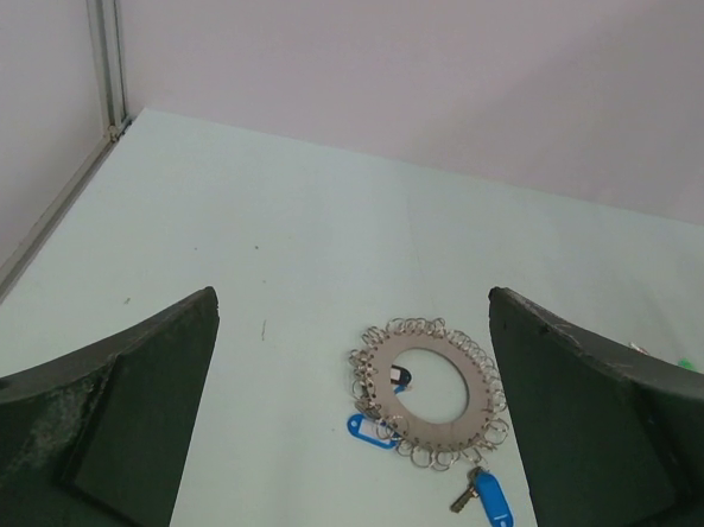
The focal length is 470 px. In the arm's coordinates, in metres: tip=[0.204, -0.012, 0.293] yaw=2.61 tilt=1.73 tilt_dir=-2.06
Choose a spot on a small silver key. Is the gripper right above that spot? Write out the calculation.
Small silver key: at (469, 494)
Where the gripper would land: below the picture
Offset right in the picture ≈ 0.170 m
Offset up in the picture ≈ 0.057 m
Picture right, in the arm's axes = (cos(yaw), sin(yaw)) = (cos(2.61), sin(2.61)) = (-0.862, 0.507)
Picture up, in the arm's axes = (-sin(yaw), cos(yaw)) = (-0.507, -0.862)
Move = offset right × picture right + offset up × picture up = 0.170 × (-0.862, 0.507) + 0.057 × (-0.507, -0.862) = (-0.175, 0.037) m
Target = tip + move = (0.204, -0.012) + (-0.175, 0.037) = (0.029, 0.025) m
Distance to move = √((-0.175)² + 0.037²) = 0.179 m
Lined up (within 0.02 m)? 0.179 ≥ 0.02, so no
